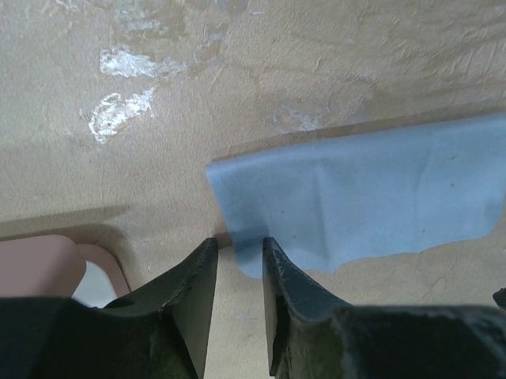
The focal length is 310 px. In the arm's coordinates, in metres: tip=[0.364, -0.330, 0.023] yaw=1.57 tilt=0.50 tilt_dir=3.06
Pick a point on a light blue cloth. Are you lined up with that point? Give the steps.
Light blue cloth: at (341, 200)
Where the gripper would land: (239, 240)
Error right in the image ≈ 0.048 m
Error up in the image ≈ 0.021 m
Image right, in the arm's axes = (cos(yaw), sin(yaw)) = (cos(1.57), sin(1.57)) = (0.001, 1.000)
Image up, in the arm's axes = (-sin(yaw), cos(yaw)) = (-1.000, 0.001)
Move = error right * image right + error up * image up = 0.048 * (0.001, 1.000) + 0.021 * (-1.000, 0.001) = (-0.021, 0.048) m
New position = tip + move = (0.364, -0.330) + (-0.021, 0.048) = (0.343, -0.282) m
Length of the move = sqrt((-0.021)^2 + 0.048^2) = 0.052 m
Lined up (within 0.02 m)? 0.052 >= 0.02, so no
